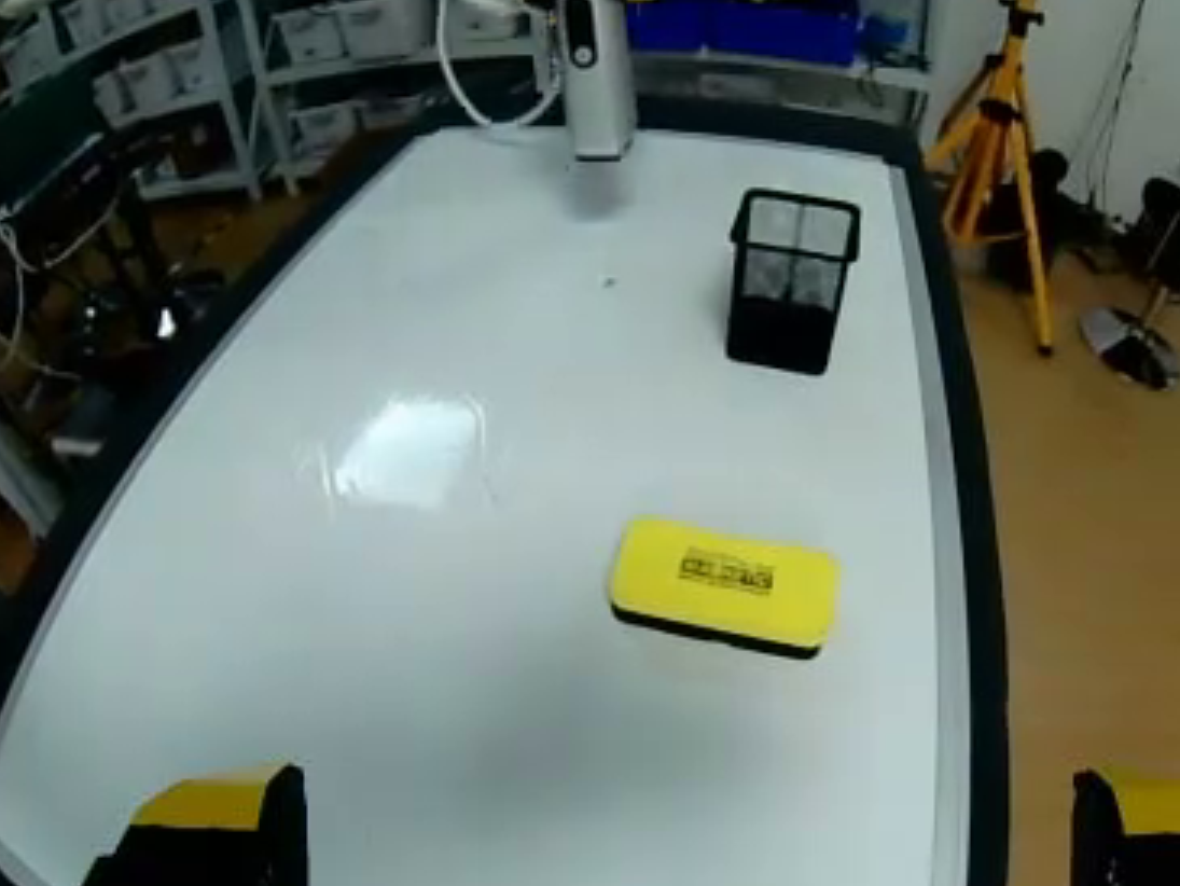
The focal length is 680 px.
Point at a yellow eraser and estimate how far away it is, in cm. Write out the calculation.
Pixel: (683, 580)
Edge pixels: (617, 565), (832, 610)
Apparent size = sqrt((832 - 617)**2 + (610 - 565)**2) = 220 px
Physical size ~ 10.8 cm
Depth = focal length * physical size / apparent size = 680 * 10.8 / 220 = 33.4 cm
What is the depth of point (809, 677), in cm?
32.5
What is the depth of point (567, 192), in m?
0.626
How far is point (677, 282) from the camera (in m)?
0.527
